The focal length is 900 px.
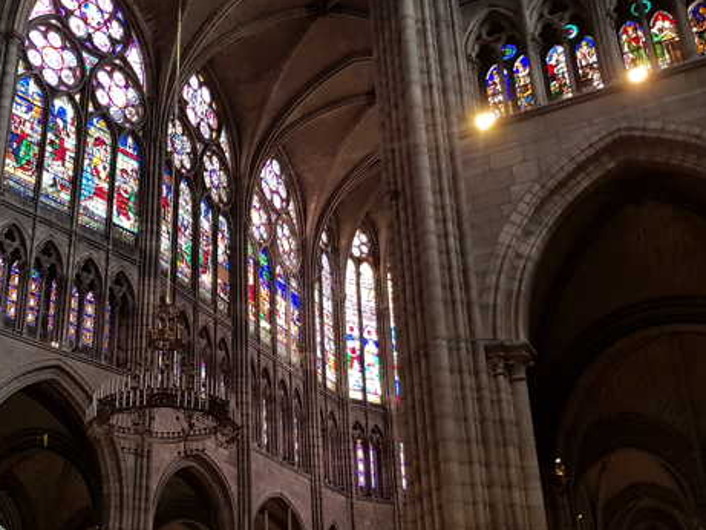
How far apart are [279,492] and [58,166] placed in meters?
10.1

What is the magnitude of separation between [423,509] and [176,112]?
15504 millimetres

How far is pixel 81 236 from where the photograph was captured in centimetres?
1904

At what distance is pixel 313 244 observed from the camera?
28.9 m

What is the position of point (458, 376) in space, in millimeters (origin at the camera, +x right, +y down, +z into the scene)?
(1211, 1292, 10616)

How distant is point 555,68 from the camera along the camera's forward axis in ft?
41.5

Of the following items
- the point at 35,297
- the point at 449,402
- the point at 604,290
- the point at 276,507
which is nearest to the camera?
the point at 449,402

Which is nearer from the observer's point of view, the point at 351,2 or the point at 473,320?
the point at 473,320

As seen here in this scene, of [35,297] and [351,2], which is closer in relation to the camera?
[35,297]

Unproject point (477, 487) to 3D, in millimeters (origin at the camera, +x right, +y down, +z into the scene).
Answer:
(1338, 2437, 9993)

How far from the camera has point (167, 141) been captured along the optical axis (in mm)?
22316

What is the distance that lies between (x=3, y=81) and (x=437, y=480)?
12.0m

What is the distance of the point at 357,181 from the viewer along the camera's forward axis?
2960 cm

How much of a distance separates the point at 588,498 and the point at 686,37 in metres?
14.3

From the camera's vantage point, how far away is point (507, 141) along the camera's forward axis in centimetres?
1201

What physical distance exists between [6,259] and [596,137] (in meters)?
11.5

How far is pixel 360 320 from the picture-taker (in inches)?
1199

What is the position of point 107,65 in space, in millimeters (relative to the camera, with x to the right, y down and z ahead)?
(-6010, -4911, 21539)

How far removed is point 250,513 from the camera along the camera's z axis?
21271 millimetres

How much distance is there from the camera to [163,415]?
19081 millimetres

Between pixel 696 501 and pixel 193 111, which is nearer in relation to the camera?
pixel 696 501

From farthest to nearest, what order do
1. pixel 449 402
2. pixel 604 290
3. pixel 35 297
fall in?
pixel 35 297 > pixel 604 290 > pixel 449 402

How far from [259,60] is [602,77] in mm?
14934
